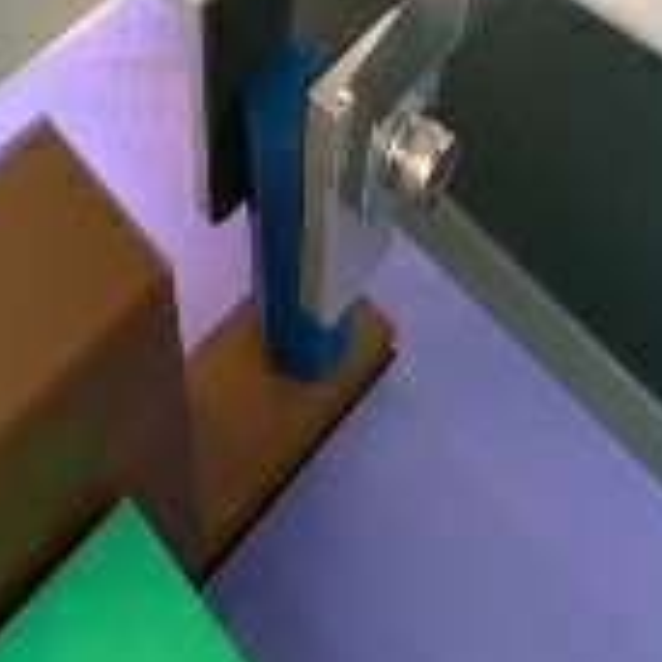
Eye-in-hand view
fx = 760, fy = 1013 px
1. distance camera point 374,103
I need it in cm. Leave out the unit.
11.5
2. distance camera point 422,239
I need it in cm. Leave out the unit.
27.6
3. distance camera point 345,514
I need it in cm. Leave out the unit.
17.0
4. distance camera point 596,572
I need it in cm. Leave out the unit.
17.0
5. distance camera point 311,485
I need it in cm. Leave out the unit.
17.3
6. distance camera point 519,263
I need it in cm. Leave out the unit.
27.2
